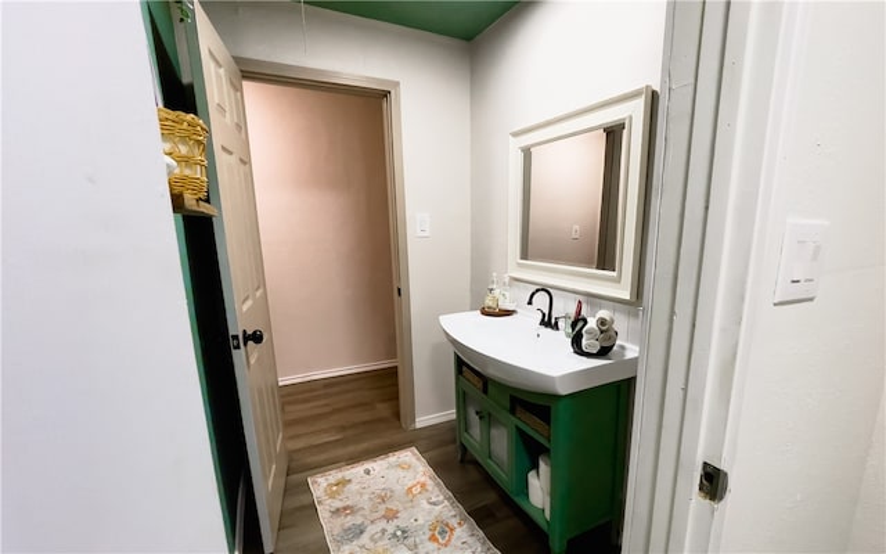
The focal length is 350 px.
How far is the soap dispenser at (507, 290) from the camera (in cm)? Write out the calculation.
Edges: (507, 274), (507, 309)
Physical size: about 19.2 cm
Apparent size = 309 - 274 = 35 px
Depth = focal length * physical size / apparent size = 350 * 19.2 / 35 = 192.0 cm
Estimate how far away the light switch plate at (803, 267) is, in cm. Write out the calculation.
Edges: (808, 219), (793, 303)
Physical size: about 11.2 cm
Apparent size = sqrt((808 - 793)^2 + (303 - 219)^2) = 85 px
Depth = focal length * physical size / apparent size = 350 * 11.2 / 85 = 46.1 cm
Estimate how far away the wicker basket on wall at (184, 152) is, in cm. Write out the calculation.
Edges: (183, 111), (183, 195)
Physical size: about 19.8 cm
Apparent size = 195 - 111 = 84 px
Depth = focal length * physical size / apparent size = 350 * 19.8 / 84 = 82.5 cm
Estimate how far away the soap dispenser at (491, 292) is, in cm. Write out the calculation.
Edges: (496, 272), (489, 310)
Physical size: about 20.7 cm
Apparent size = sqrt((496 - 489)^2 + (310 - 272)^2) = 39 px
Depth = focal length * physical size / apparent size = 350 * 20.7 / 39 = 185.8 cm
